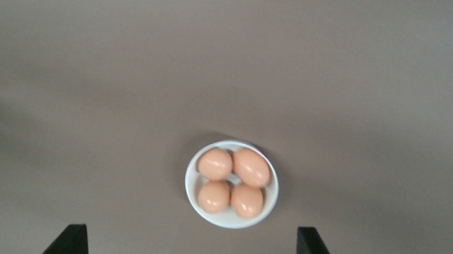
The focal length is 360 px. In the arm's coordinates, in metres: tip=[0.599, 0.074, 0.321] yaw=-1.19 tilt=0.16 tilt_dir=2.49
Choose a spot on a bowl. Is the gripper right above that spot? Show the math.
Bowl: at (193, 196)
Spot straight below the gripper: (240, 101)
Error right in the picture: about -0.058 m
Error up in the picture: about -0.118 m
Picture right, in the arm's axes = (cos(yaw), sin(yaw)) = (cos(-1.19), sin(-1.19)) = (0.372, -0.928)
Picture up, in the arm's axes = (-sin(yaw), cos(yaw)) = (0.928, 0.372)
Move = error right * picture right + error up * picture up = -0.058 * (0.372, -0.928) + (-0.118) * (0.928, 0.372) = (-0.131, 0.010) m
New position = tip + move = (0.599, 0.074) + (-0.131, 0.010) = (0.468, 0.084) m
Length of the move = sqrt((-0.131)^2 + 0.010^2) = 0.131 m
Lined up (within 0.02 m)? 0.131 >= 0.02, so no
